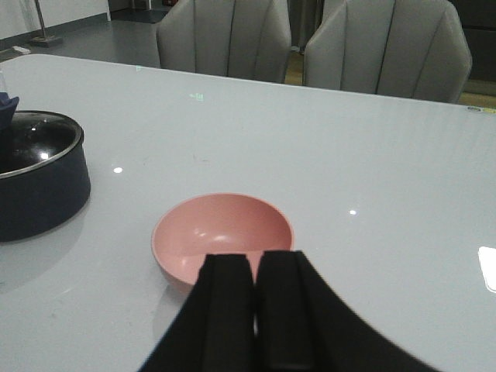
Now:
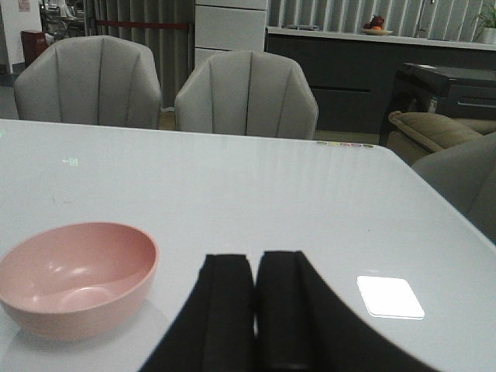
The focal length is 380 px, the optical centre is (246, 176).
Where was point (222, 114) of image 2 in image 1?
[354, 64]
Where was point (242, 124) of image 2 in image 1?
[376, 76]
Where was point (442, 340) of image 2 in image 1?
out of view
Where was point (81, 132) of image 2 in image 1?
[215, 84]
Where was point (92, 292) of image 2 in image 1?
hidden
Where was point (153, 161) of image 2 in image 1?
[282, 121]
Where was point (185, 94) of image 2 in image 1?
[316, 42]
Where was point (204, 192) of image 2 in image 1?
[334, 162]
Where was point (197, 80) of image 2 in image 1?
[330, 26]
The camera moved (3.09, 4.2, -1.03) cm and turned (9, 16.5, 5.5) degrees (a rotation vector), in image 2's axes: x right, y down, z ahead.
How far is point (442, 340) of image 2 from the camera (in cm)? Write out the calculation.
In image 1: out of view, so can't triangulate
Depth by eye ~ 36.0 cm
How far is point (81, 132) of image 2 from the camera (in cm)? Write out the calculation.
In image 1: (215, 84)
Lens distortion: small
With the camera's turn undone = (215, 84) rotated by (-9, -16.5, -5.5) degrees = (95, 150)
Disparity in y = 150 - 132 = 18 px
Pixels from centre = 150 - 176 = -26 px
Depth = (focal length * move down - pixels from centre * move ahead) / disparity = (380 * 4.2 - (-26) * (-1.03)) / 18 = (1596 - 26.78) / 18 = 1569.22 / 18 = 87.2 cm
